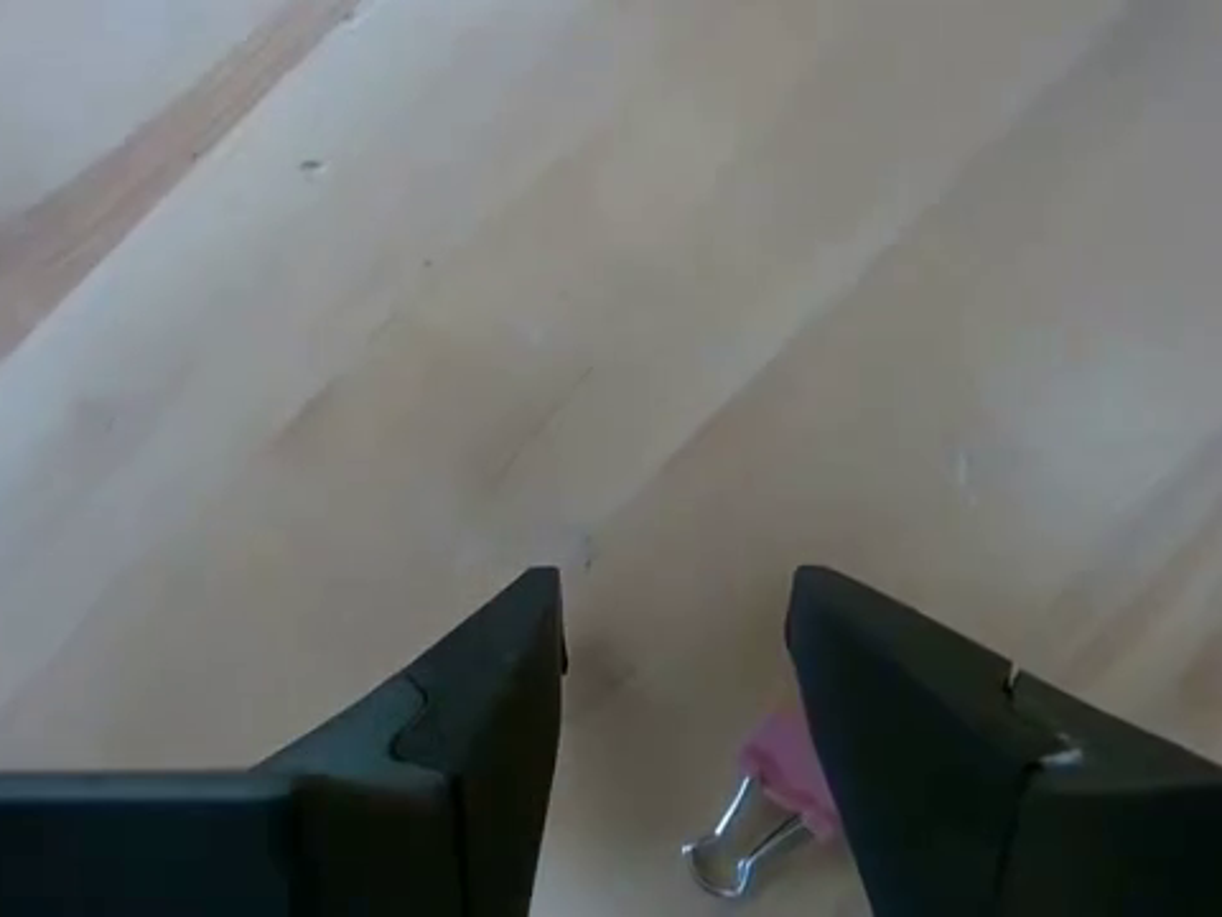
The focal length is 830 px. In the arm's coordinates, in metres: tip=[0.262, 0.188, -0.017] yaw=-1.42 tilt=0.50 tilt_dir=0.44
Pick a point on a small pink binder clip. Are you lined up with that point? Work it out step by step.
Small pink binder clip: pixel (754, 793)
Spot straight below the gripper: (695, 609)
Error right in the picture ≈ 0.007 m
Error up in the picture ≈ -0.022 m
Picture right, in the arm's axes = (cos(yaw), sin(yaw)) = (cos(-1.42), sin(-1.42)) = (0.150, -0.989)
Picture up, in the arm's axes = (-sin(yaw), cos(yaw)) = (0.989, 0.150)
Move = error right · picture right + error up · picture up = 0.007 · (0.150, -0.989) + (-0.022) · (0.989, 0.150) = (-0.021, -0.010) m
Goal = tip + move = (0.262, 0.188) + (-0.021, -0.010) = (0.241, 0.178) m
Length of the move = √((-0.021)² + (-0.010)²) = 0.023 m
Lined up (within 0.02 m)? 0.023 ≥ 0.02, so no
